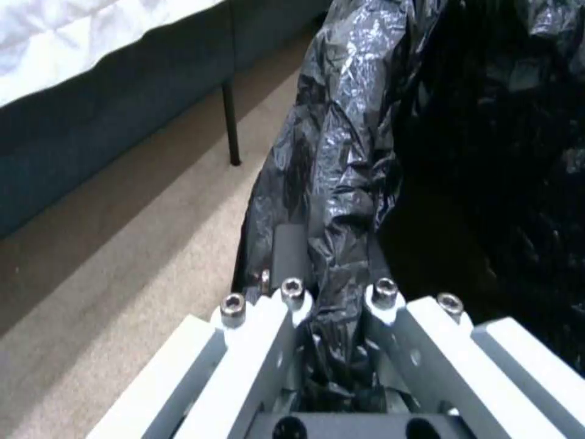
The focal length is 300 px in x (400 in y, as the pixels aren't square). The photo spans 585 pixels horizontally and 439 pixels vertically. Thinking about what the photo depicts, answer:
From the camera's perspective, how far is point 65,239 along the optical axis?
615mm

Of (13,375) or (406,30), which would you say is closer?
(406,30)

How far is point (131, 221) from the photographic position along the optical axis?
0.652 metres

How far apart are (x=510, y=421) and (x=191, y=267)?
23.03 inches

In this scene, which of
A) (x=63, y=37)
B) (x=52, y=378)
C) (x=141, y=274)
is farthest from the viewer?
(x=141, y=274)

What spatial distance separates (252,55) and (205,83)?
0.539 feet

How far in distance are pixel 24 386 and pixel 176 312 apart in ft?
0.742

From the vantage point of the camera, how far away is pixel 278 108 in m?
0.975

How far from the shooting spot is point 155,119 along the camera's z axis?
19.67 inches

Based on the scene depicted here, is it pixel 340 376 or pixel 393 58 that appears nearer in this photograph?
pixel 340 376

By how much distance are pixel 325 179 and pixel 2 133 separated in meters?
0.399

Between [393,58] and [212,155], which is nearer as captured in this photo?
[393,58]

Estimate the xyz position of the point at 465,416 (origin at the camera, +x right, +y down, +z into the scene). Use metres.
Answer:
(0.036, 0.031, 0.062)

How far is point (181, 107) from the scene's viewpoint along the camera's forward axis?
54.7cm

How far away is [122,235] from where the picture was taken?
0.627 metres

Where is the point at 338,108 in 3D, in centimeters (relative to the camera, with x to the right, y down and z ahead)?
(1.8, -3.2, 11.8)

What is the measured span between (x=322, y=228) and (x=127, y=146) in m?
0.464

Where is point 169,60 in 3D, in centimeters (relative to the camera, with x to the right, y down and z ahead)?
(-20.3, -19.4, 48.6)

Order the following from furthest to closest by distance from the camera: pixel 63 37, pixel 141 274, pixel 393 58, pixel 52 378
1. pixel 141 274
2. pixel 52 378
3. pixel 63 37
4. pixel 393 58

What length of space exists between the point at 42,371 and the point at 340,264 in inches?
22.43

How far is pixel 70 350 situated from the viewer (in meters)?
0.478

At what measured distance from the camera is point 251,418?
66 millimetres

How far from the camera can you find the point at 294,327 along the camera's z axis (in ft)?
0.301
